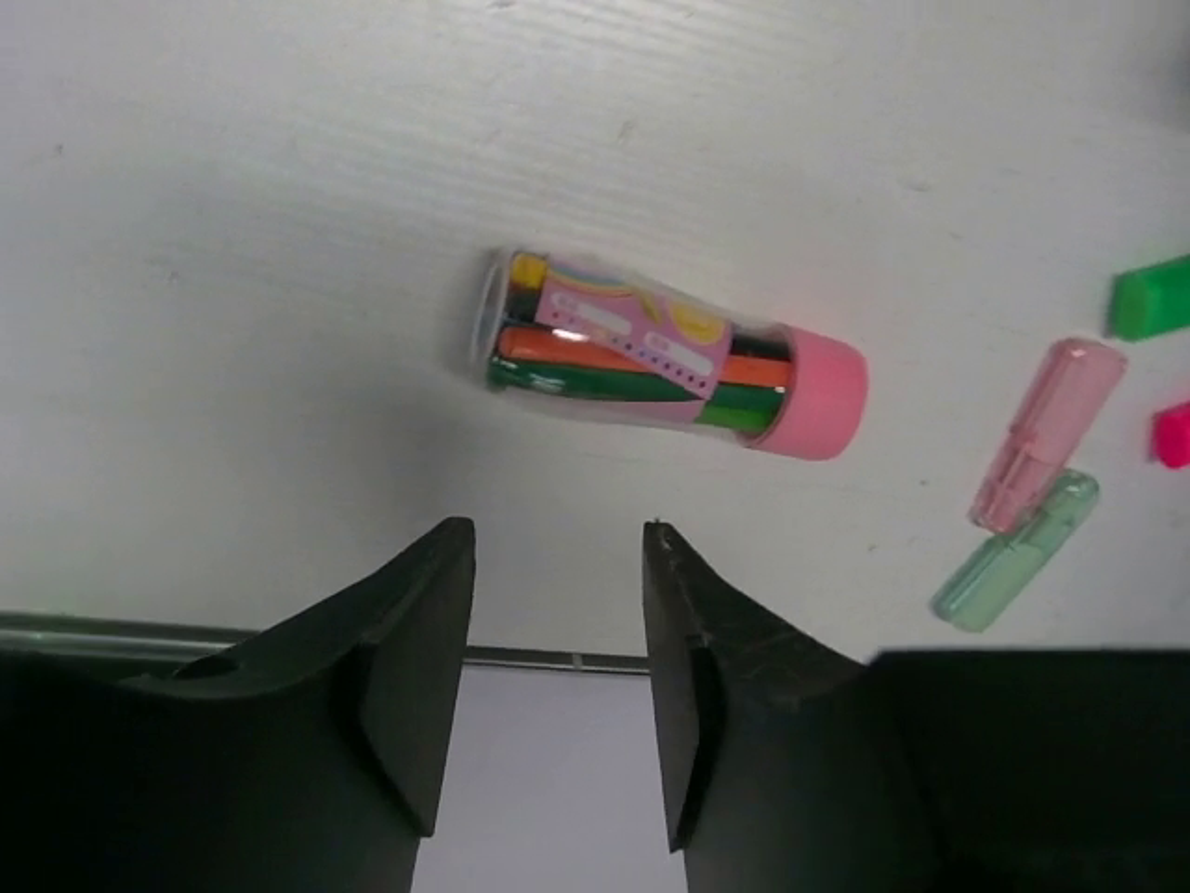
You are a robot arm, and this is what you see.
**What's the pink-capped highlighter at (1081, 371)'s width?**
2.6 cm

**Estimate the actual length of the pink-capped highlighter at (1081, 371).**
8.4 cm

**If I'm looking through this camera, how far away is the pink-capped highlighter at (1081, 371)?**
27.3 cm

